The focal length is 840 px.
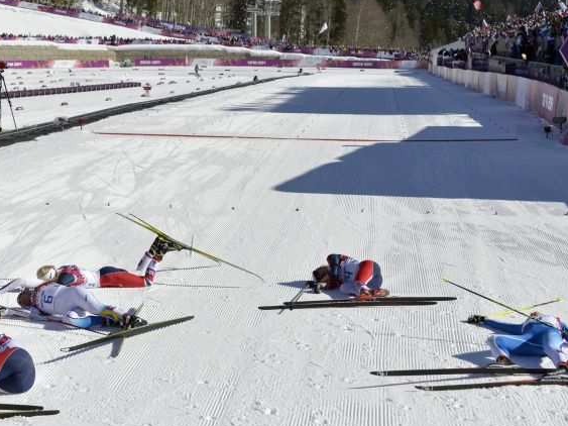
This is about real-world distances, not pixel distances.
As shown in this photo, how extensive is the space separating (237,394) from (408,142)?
17.2m

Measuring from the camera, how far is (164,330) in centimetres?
788

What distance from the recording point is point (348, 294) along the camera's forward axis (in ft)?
29.5

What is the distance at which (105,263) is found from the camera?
10.4m

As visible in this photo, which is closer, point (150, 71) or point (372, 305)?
point (372, 305)

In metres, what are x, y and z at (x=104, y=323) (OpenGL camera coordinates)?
(-1.68, -1.04, -7.86)

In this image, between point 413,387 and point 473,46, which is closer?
point 413,387

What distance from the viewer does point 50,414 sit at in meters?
5.95

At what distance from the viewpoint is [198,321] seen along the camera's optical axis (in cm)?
817

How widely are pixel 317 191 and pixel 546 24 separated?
2643 cm

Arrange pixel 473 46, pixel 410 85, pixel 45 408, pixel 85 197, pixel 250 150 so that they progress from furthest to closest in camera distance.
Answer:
1. pixel 473 46
2. pixel 410 85
3. pixel 250 150
4. pixel 85 197
5. pixel 45 408

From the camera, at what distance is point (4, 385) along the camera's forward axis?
20.7 feet

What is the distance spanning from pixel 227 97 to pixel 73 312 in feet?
105

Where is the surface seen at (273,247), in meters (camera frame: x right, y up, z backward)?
(-0.14, -0.47, -11.31)

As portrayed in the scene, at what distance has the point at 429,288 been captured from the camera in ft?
30.7

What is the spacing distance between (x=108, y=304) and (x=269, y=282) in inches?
75.4

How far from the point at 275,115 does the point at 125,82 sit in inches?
850

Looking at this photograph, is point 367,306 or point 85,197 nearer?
point 367,306

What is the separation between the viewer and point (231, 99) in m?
38.1

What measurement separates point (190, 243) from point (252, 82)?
138 feet

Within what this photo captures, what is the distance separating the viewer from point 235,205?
46.8ft

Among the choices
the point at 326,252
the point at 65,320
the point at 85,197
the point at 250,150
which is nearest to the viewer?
the point at 65,320

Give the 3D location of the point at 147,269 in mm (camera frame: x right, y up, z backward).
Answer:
(-1523, -626, -9391)
